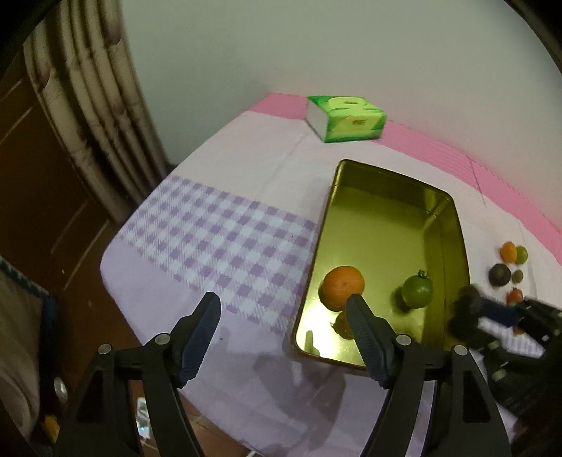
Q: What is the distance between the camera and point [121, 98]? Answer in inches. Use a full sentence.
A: Looking through the camera, point [121, 98] is about 23.0 inches away.
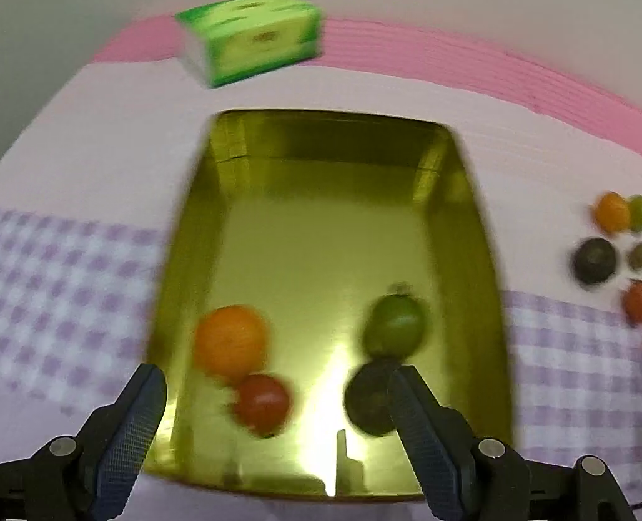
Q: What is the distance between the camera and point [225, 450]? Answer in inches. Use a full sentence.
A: Looking through the camera, point [225, 450] is about 7.1 inches away.
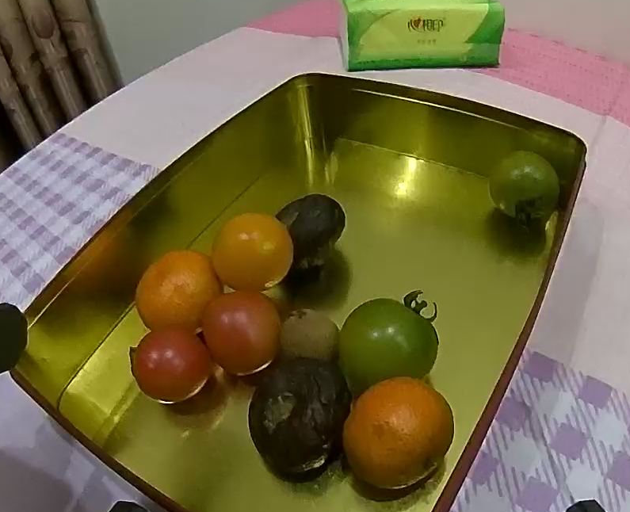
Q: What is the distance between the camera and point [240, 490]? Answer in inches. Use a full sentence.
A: Looking through the camera, point [240, 490] is about 6.4 inches away.
